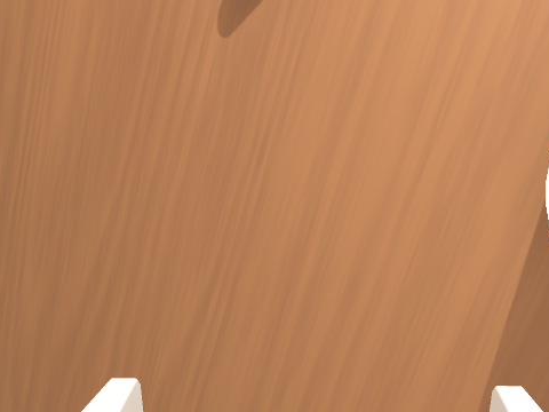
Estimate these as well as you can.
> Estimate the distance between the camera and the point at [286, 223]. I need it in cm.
32 cm
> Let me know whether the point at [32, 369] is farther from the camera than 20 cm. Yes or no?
yes
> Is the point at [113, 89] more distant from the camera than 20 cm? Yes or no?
yes
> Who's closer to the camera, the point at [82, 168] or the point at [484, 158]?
the point at [484, 158]
